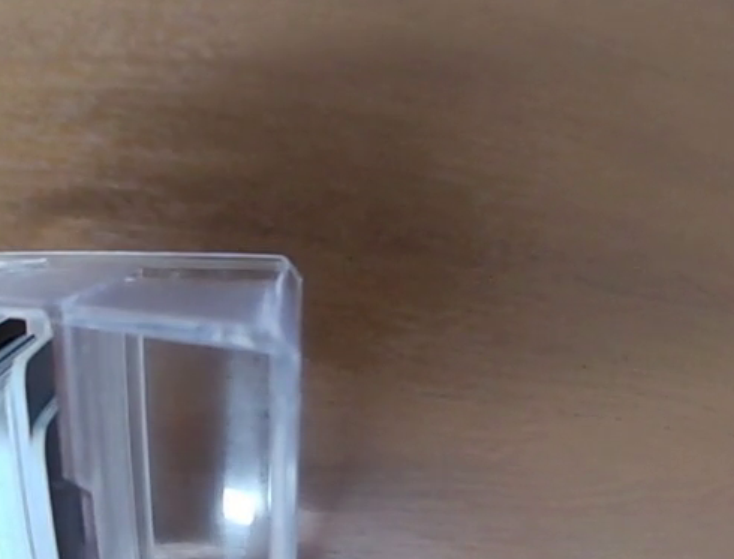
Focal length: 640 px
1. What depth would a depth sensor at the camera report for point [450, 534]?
0.17 meters
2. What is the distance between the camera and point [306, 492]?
0.17 meters
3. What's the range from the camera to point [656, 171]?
0.17 meters
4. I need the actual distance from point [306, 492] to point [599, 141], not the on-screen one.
0.13 meters
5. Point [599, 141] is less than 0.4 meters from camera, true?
Yes
